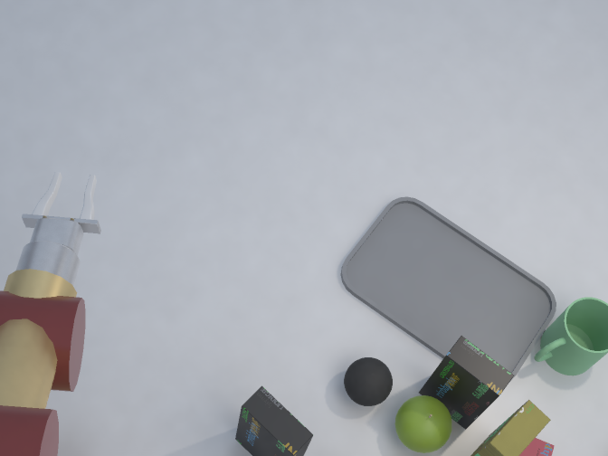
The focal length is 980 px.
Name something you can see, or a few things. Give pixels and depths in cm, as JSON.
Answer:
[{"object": "tray", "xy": [447, 285], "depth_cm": 156.3}, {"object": "ball", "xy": [368, 382], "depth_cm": 140.8}, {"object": "box", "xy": [467, 382], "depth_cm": 134.2}, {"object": "mug", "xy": [586, 330], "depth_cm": 154.5}]

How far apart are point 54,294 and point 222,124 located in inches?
24.23

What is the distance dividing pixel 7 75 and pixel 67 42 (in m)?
0.12

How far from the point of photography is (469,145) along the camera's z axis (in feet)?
5.54

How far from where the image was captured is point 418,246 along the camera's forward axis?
1.59 meters

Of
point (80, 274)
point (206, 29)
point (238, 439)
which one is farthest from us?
point (206, 29)

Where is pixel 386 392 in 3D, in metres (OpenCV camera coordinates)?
(0.120, 0.237, 1.421)

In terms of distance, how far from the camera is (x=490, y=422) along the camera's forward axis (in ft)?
4.84

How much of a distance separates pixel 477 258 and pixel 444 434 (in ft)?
1.06

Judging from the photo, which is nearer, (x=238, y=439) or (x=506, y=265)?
(x=238, y=439)

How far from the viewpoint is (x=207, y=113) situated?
1658 millimetres

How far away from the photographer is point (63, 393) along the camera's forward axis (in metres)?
1.42

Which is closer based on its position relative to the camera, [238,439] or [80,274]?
[238,439]

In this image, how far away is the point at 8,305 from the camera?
1.08m

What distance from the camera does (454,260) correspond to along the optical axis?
1584 millimetres

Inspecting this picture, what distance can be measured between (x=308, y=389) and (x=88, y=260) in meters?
0.39

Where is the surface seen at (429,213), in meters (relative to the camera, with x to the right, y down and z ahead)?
(0.206, -0.023, 1.615)

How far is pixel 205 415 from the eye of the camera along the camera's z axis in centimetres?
143.1
